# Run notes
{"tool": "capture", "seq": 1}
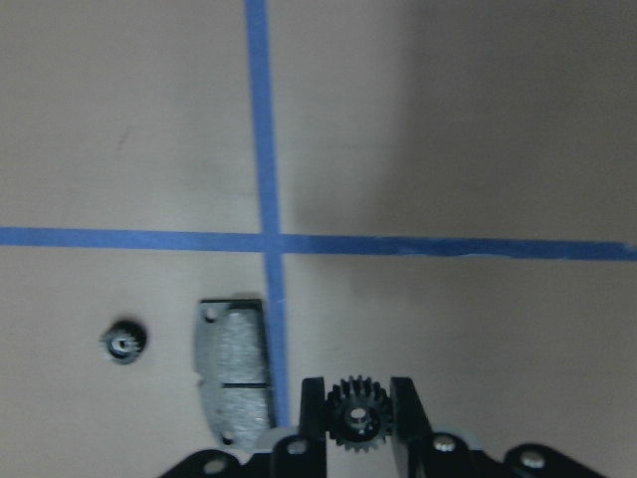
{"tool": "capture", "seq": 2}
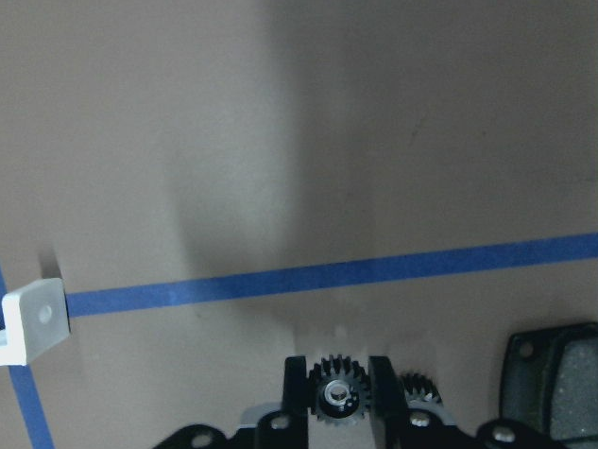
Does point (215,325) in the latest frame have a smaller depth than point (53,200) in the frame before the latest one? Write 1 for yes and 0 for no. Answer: 1
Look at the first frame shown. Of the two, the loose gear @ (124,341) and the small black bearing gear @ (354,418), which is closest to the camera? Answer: small black bearing gear
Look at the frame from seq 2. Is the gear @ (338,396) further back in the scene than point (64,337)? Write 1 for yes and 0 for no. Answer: 0
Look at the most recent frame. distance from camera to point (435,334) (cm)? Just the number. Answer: 17.3
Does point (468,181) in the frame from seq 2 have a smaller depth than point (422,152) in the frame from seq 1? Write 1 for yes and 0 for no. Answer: 1
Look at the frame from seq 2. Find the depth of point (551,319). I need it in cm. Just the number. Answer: 17.0
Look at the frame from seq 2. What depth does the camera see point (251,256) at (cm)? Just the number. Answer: 16.8
